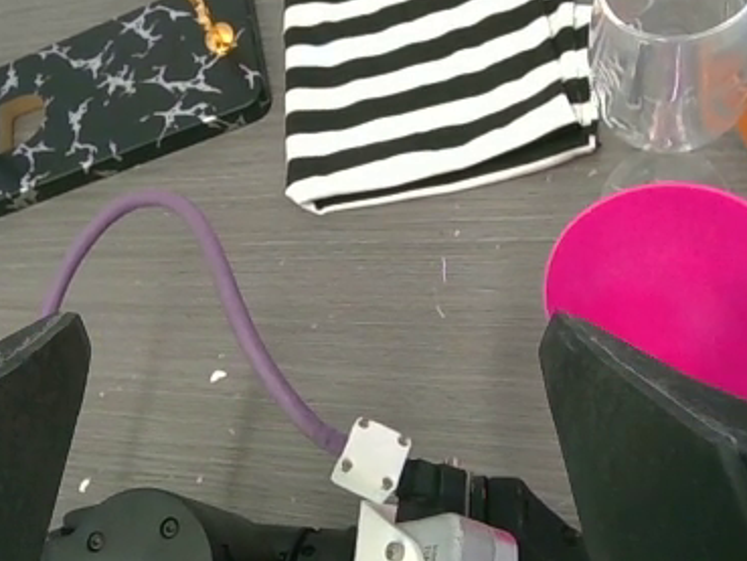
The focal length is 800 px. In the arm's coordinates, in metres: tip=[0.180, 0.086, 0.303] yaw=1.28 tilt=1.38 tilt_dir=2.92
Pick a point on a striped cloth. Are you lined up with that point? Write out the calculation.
Striped cloth: at (436, 25)
Spot straight below the gripper: (517, 538)
Offset right in the picture: about -0.014 m
Offset up in the picture: about 0.330 m
Picture right, in the arm's axes = (cos(yaw), sin(yaw)) = (cos(1.28), sin(1.28)) = (0.287, 0.958)
Picture up, in the arm's axes = (-sin(yaw), cos(yaw)) = (-0.958, 0.287)
Move = offset right * picture right + offset up * picture up = -0.014 * (0.287, 0.958) + 0.330 * (-0.958, 0.287) = (-0.320, 0.081) m
New position = tip + move = (0.180, 0.086) + (-0.320, 0.081) = (-0.140, 0.167) m
Distance to move = sqrt((-0.320)^2 + 0.081^2) = 0.330 m
Lined up (within 0.02 m)? 0.330 >= 0.02, so no
